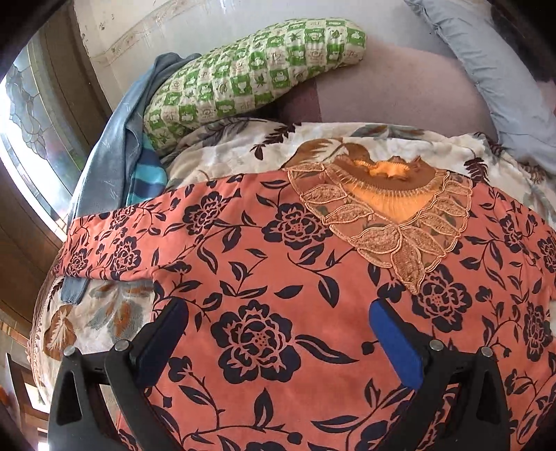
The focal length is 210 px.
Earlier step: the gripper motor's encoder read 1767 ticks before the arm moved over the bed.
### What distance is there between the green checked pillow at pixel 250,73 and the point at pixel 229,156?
approx. 169 mm

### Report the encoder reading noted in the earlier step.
1767 ticks

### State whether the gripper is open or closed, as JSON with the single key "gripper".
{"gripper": "open"}

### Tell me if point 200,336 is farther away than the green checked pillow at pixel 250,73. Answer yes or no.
no

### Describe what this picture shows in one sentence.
An orange garment with a black floral pattern and a lace-like collar is spread out on a patterned cover, with a green and white pillow behind it and two dark gripper fingers at the bottom of the view.

